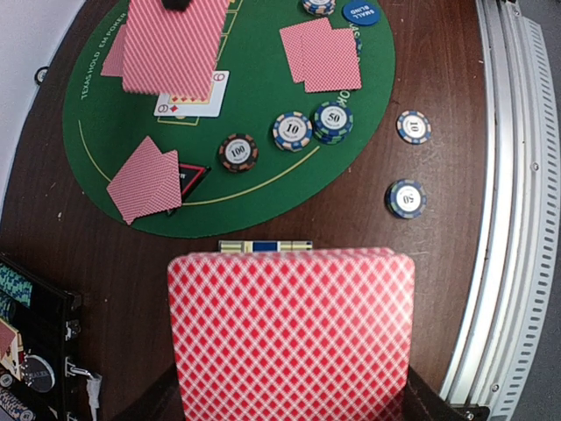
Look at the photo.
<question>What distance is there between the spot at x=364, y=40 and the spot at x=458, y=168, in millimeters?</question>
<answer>191 millimeters</answer>
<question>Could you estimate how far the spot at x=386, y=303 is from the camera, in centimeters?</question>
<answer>6.9 centimeters</answer>
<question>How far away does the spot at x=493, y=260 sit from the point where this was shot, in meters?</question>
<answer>0.274 meters</answer>
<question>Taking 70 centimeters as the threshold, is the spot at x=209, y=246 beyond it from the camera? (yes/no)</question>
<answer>No</answer>
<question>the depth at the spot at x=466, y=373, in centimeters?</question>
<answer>26.4 centimeters</answer>
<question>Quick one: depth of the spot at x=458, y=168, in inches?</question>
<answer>11.4 inches</answer>
